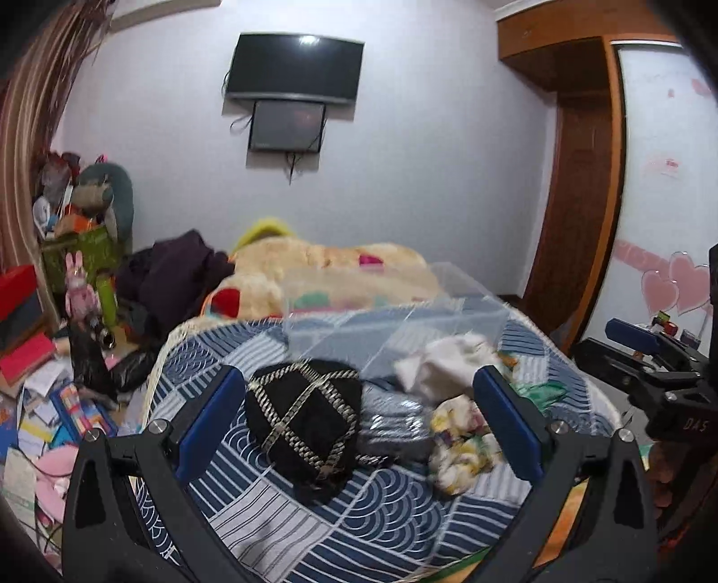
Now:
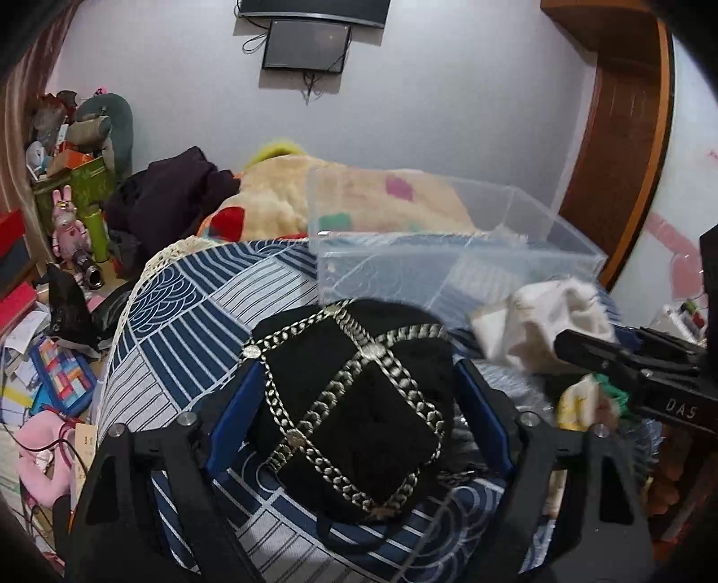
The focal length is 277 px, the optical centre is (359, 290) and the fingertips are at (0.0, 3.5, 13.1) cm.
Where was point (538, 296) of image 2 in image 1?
[435, 346]
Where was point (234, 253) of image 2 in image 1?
[237, 330]
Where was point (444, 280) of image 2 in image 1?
[384, 343]
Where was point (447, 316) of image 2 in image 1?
[382, 367]
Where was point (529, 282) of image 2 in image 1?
[441, 338]
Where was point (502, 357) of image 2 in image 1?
[416, 389]
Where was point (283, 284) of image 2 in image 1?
[272, 352]
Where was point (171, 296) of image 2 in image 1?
[194, 359]
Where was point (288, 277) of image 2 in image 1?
[275, 347]
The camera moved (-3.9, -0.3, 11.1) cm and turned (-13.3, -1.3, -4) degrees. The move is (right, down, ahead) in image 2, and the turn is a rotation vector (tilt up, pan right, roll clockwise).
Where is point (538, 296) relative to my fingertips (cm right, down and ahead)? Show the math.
Same point in image 1: (435, 346)
Lens distortion: too large to triangulate
Estimated depth ≈ 14.5 cm
Right of the camera ≈ 11.1 cm
Down from the camera ≈ 0.4 cm
From the fingertips = (right, down, depth) - fingertips = (11.1, 0.4, 14.5) - (0.0, 3.5, 13.1) = (11.1, -3.1, 1.4) cm
If I closed now, would that point be between the fingertips? no
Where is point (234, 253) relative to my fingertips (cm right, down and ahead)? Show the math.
Same point in image 1: (237, 330)
Lens distortion: too large to triangulate
Estimated depth ≈ 25.5 cm
Right of the camera ≈ -12.4 cm
Down from the camera ≈ -3.7 cm
From the fingertips = (right, down, depth) - fingertips = (-12.4, -3.7, 25.5) - (0.0, 3.5, 13.1) = (-12.4, -7.2, 12.4) cm
If I closed now, would that point be between the fingertips? no
